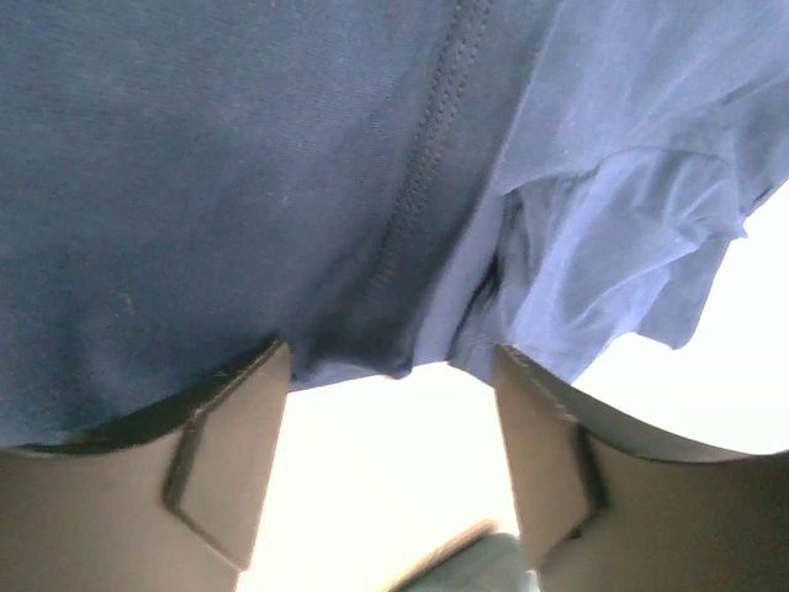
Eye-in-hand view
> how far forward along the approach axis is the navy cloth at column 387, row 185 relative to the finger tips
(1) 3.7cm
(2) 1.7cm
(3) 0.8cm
1
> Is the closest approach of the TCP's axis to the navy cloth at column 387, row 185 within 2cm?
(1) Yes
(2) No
2
